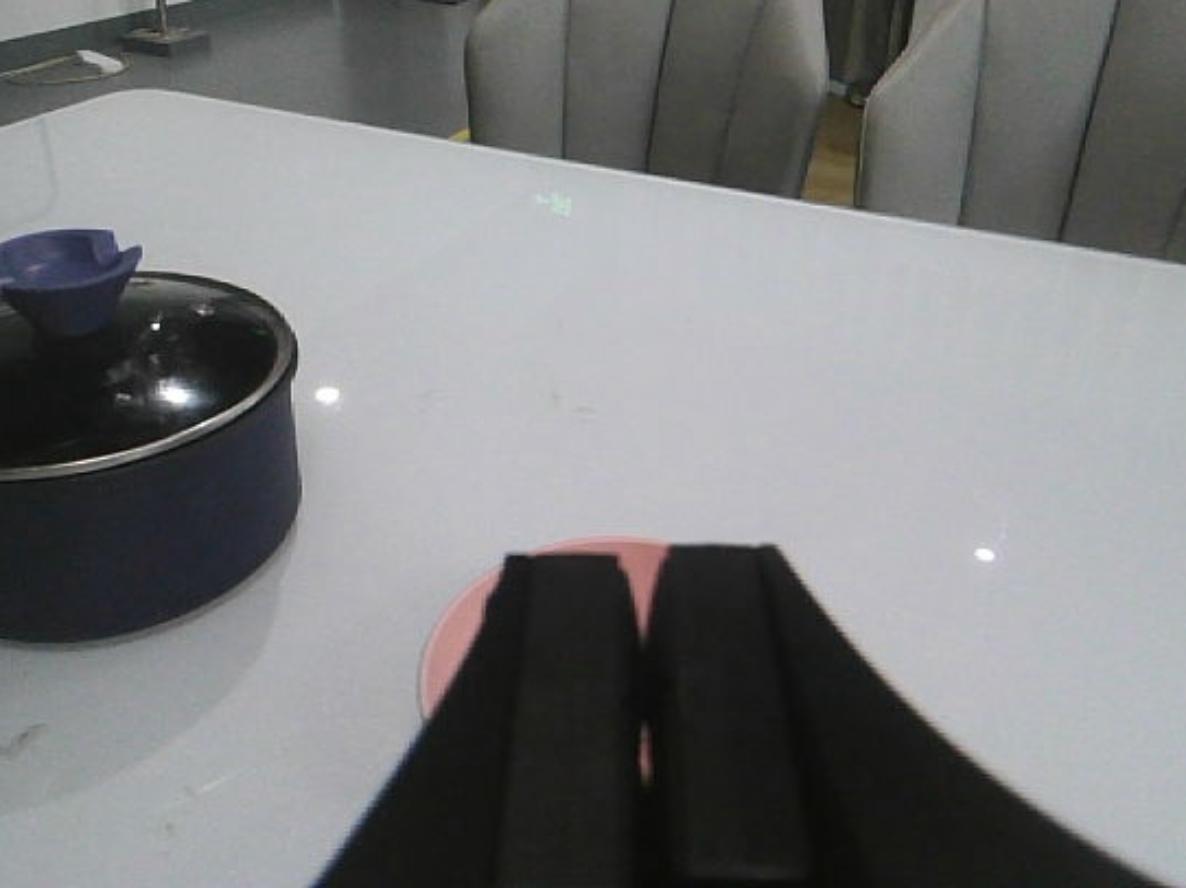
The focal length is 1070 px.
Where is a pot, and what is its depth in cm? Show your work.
Location: (110, 449)
Edge pixels: (111, 237), (111, 635)
Span in the image = 635 - 237 = 398 px
Real span: about 16.5 cm
Distance = focal length * real span / span in the image = 1070 * 16.5 / 398 = 44.4 cm
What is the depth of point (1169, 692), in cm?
44.0
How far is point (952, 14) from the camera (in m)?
1.12
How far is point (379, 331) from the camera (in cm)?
69.3
